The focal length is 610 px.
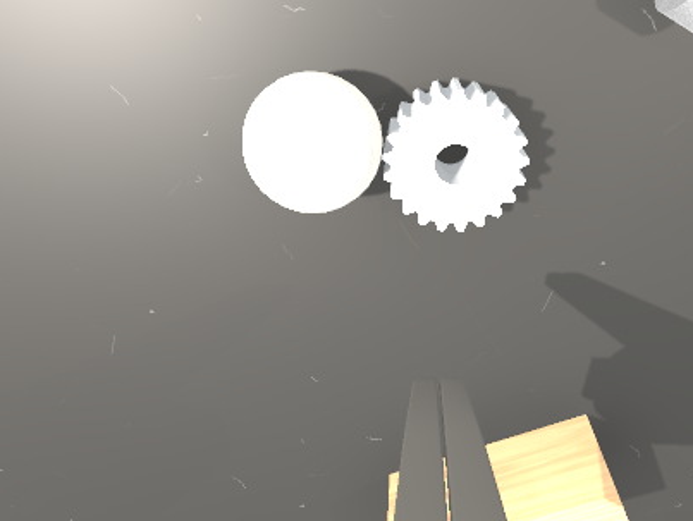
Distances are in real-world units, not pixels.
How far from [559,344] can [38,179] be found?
8.03 inches

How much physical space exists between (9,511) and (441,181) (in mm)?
262

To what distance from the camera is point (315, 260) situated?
230mm

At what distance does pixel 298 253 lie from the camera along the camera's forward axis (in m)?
0.229

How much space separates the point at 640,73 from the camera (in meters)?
0.190

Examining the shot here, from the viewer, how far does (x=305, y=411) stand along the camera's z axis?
10.27 inches

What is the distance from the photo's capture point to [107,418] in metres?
0.272

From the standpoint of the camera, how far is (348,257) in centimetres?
22.8

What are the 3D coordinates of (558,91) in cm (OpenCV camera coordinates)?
(6.9, -5.5, 19.5)

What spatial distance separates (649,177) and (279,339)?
0.150 metres

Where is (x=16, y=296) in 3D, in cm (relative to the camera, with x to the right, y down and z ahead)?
(-13.0, 1.4, 24.9)

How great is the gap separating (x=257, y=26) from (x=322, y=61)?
23 mm

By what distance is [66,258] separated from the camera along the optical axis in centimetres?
24.0

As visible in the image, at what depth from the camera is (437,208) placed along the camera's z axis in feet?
0.634

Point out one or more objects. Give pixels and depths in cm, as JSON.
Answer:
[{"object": "gear", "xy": [465, 177], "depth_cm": 19.1}, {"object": "block", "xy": [554, 501], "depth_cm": 22.0}, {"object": "ball", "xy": [312, 141], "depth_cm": 16.8}]
